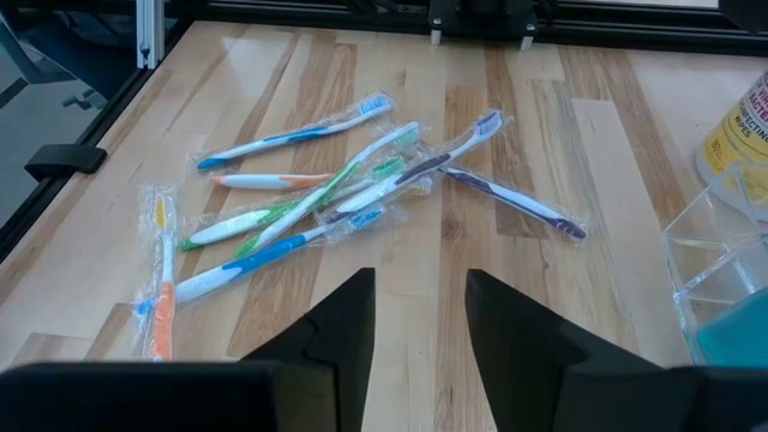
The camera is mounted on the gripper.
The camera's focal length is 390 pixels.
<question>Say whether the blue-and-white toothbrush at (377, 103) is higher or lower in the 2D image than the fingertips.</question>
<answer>In the 2D image, the blue-and-white toothbrush at (377, 103) appears higher than the fingertips.</answer>
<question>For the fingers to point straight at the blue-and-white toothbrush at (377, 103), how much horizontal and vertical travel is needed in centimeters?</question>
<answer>1.7 cm to the left and 2.6 cm up to line up with the blue-and-white toothbrush at (377, 103).</answer>
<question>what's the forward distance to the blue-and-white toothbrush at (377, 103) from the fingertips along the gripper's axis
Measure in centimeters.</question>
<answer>Approximately 29.5 cm.</answer>
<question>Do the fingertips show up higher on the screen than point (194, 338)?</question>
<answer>Yes.</answer>
